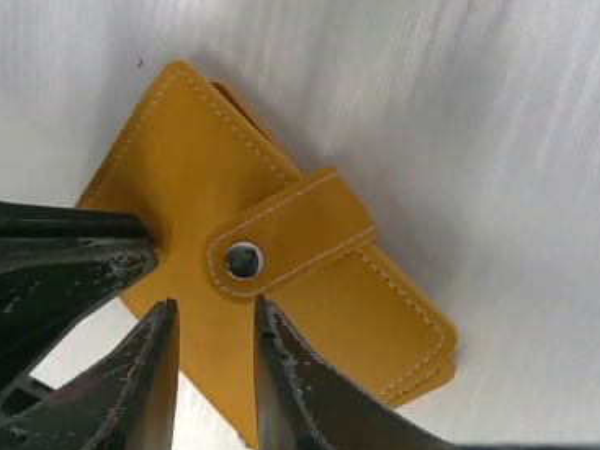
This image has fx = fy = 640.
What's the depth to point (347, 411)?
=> 3.4 inches
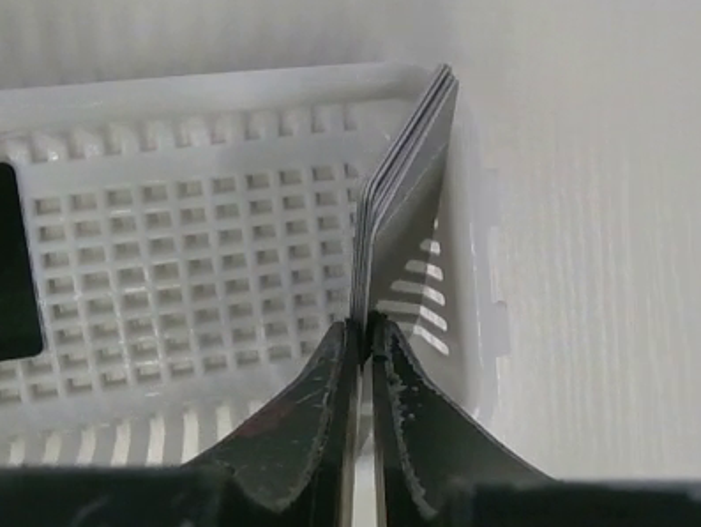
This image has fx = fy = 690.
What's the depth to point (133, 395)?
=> 8.1 inches
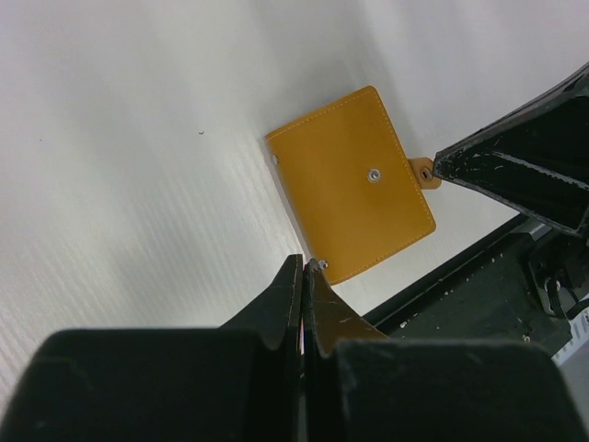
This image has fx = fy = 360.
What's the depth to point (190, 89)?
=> 8.3 inches
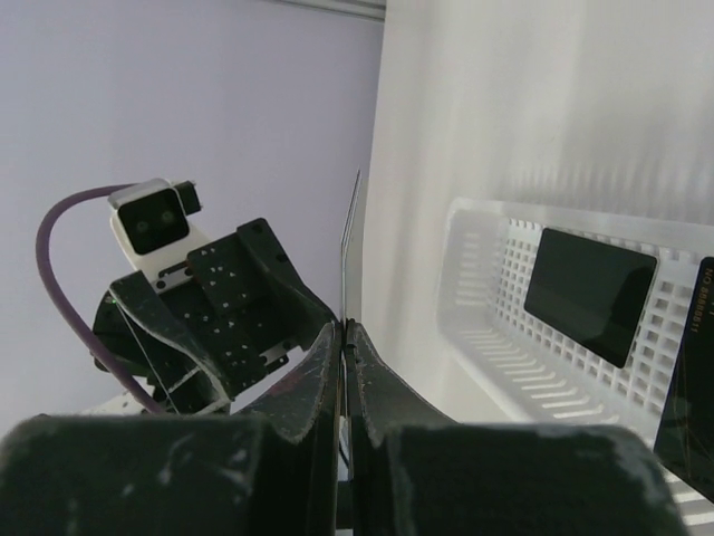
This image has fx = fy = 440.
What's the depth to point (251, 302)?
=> 12.2 inches
